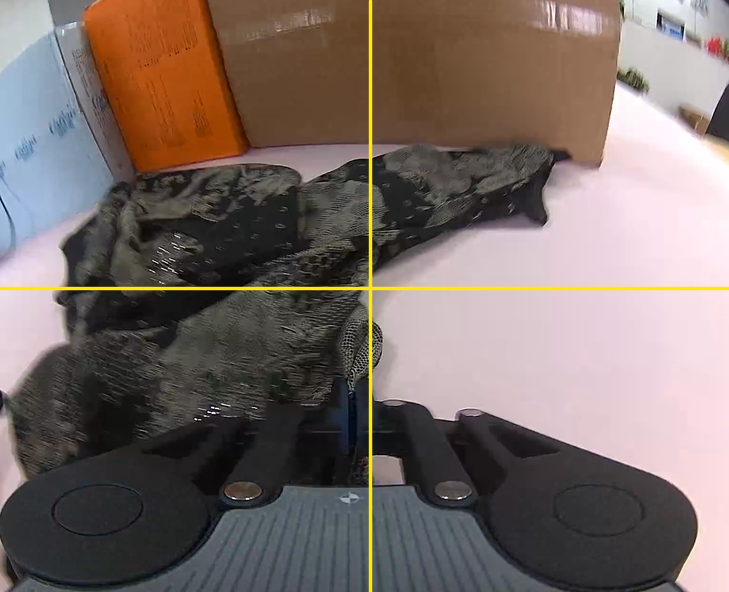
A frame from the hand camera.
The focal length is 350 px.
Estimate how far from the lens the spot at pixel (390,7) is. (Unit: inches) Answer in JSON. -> {"value_in": 10.7}
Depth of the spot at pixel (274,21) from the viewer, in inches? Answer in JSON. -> {"value_in": 11.9}
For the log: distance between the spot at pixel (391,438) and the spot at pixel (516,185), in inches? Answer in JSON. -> {"value_in": 10.1}
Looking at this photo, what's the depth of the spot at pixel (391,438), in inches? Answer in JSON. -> {"value_in": 3.6}
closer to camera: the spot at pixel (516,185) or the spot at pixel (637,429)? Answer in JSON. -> {"value": "spot at pixel (637,429)"}
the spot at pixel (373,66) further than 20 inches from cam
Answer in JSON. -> {"value": false}
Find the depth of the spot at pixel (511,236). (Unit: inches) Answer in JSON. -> {"value_in": 9.9}
